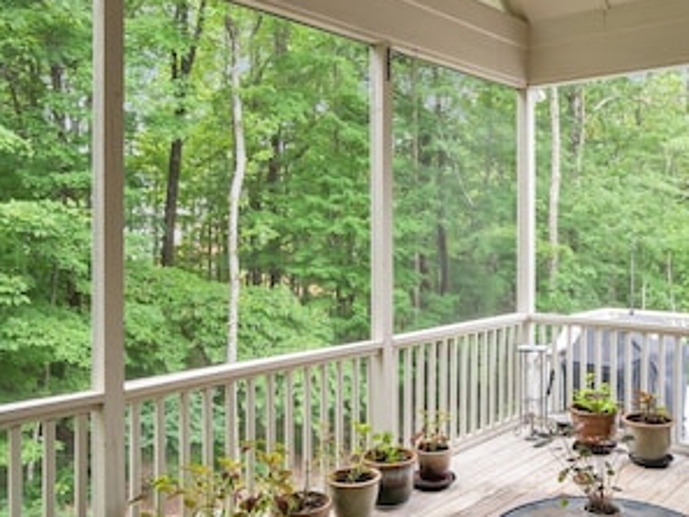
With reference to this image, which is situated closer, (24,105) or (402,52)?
(24,105)

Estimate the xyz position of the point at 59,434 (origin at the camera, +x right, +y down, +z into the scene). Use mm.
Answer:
(-1208, 775, 3130)

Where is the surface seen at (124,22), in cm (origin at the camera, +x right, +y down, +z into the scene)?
(-92, -103, 308)

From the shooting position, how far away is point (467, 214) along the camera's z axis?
5.01 metres

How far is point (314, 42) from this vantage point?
166 inches

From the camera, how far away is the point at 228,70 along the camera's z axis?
12.9 feet

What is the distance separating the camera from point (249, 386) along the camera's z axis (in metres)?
3.58

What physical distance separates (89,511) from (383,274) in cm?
203

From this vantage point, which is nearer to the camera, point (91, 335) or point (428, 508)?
point (91, 335)

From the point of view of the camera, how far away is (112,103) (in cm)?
304

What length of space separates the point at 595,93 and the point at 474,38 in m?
3.14

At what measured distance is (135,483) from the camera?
3087 millimetres

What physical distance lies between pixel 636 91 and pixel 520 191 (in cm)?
261

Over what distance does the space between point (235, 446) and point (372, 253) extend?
145cm

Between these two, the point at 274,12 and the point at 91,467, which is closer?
the point at 91,467

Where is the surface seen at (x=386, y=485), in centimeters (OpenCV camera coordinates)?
(27, 134, 385)

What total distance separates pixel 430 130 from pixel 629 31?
1.72 metres

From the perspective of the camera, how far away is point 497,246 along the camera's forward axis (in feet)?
17.3

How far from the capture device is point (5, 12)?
9.60ft

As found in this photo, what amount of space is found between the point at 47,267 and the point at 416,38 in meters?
2.66

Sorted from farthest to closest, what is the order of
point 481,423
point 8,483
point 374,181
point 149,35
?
point 481,423 > point 374,181 > point 149,35 > point 8,483

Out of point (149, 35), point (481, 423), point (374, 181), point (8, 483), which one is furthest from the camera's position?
point (481, 423)

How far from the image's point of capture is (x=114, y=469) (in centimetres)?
303
